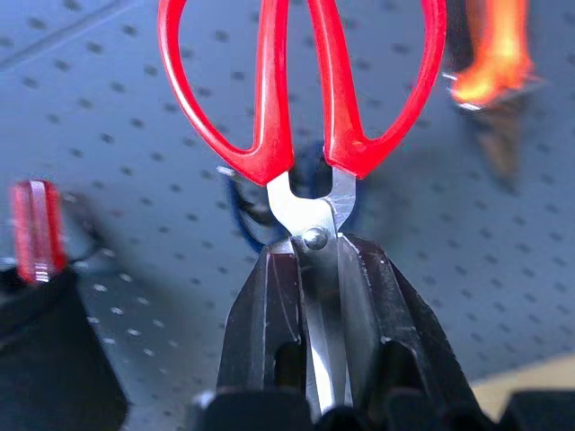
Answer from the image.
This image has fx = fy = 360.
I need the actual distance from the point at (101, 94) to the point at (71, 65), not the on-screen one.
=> It comes to 2.3 cm.
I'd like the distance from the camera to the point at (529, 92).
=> Roughly 21.3 cm.
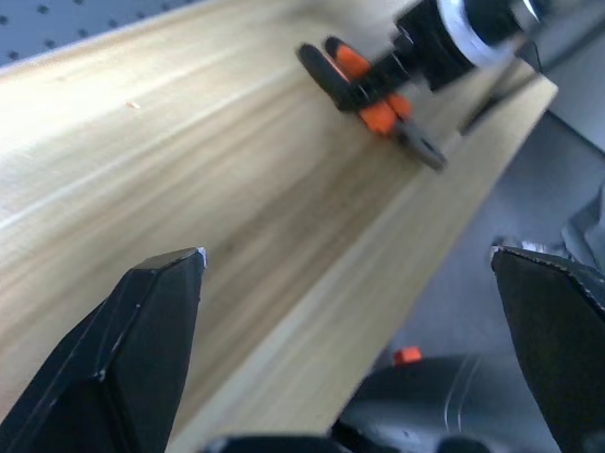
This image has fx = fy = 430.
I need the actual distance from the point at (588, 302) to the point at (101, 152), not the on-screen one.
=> It comes to 26.1 cm.
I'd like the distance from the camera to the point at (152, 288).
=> Roughly 7.5 cm.
